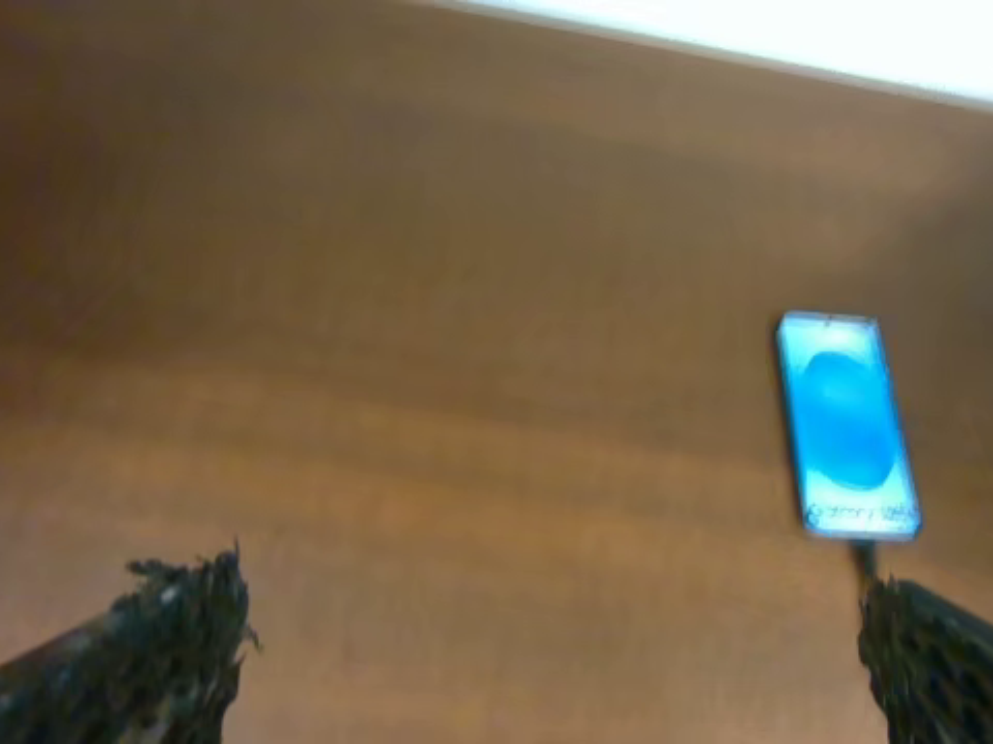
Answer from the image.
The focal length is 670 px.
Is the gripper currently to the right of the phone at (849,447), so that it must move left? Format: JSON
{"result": false}
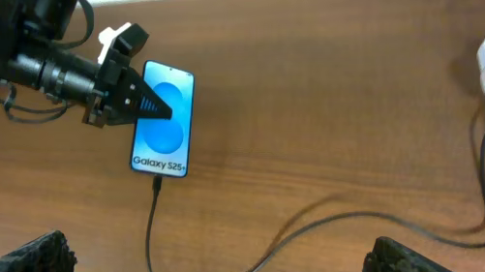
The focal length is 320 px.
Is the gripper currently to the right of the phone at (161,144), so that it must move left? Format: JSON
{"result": true}
